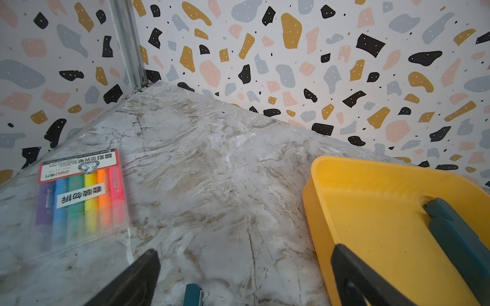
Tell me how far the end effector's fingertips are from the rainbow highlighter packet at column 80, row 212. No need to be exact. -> 23 centimetres.
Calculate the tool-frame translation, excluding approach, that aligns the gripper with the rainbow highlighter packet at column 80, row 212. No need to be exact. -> Left: 20 centimetres, then down: 6 centimetres.
